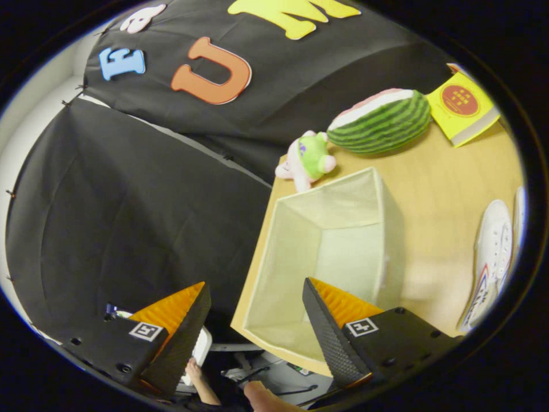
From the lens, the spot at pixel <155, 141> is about 72.4 centimeters away.
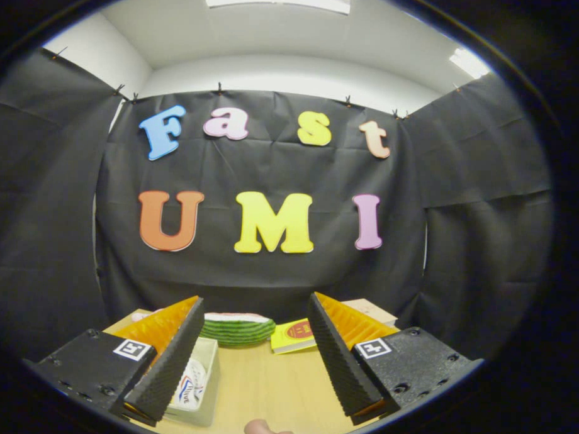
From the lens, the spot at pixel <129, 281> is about 68.8 centimeters away.
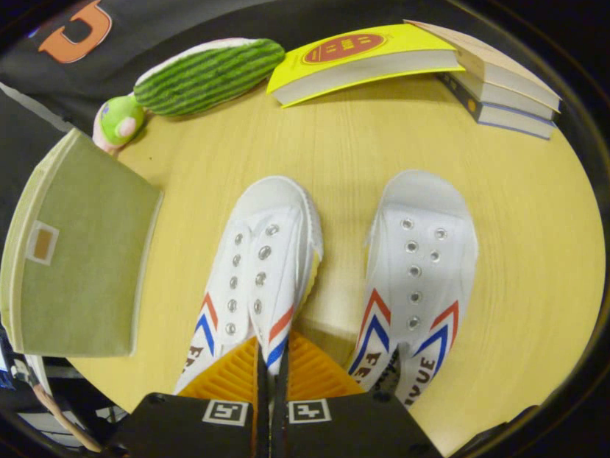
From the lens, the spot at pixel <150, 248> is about 25.6 centimeters away.
